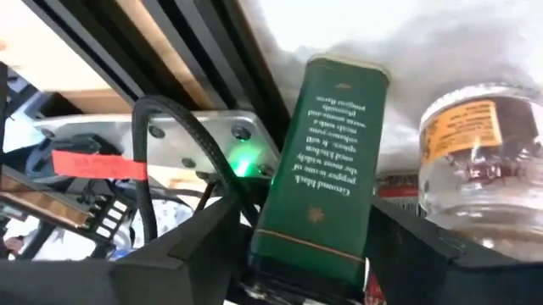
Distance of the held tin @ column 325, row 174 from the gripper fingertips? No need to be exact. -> roughly 1 in
